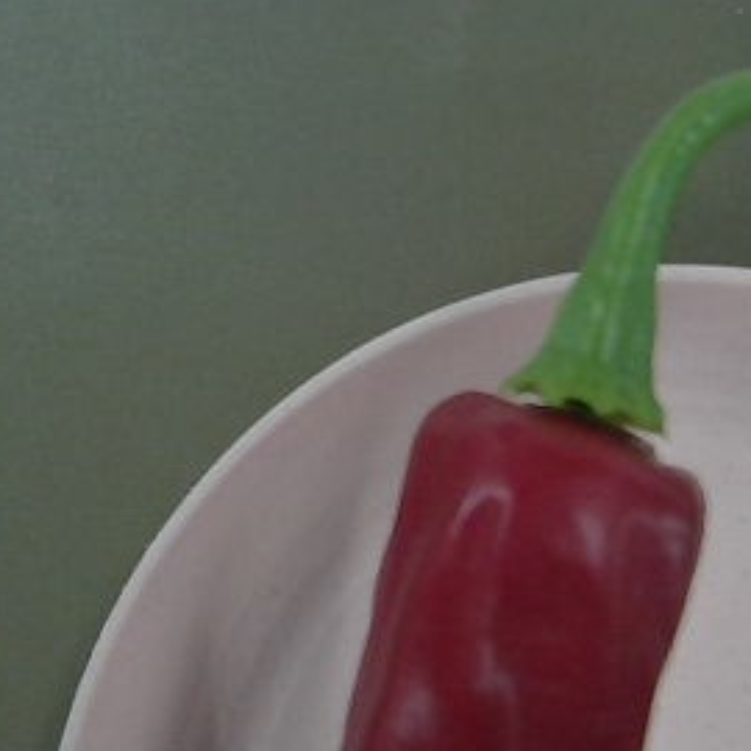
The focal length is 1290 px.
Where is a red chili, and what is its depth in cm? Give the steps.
Pixel: (535, 579)
Edges: (411, 453), (702, 527)
Apparent size = sqrt((702 - 411)**2 + (527 - 453)**2) = 300 px
Real size ~ 3.0 cm
Distance from the camera = focal length * real size / apparent size = 1290 * 3.0 / 300 = 12.9 cm
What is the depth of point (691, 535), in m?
0.128
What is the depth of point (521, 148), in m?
0.248
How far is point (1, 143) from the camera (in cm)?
28.5
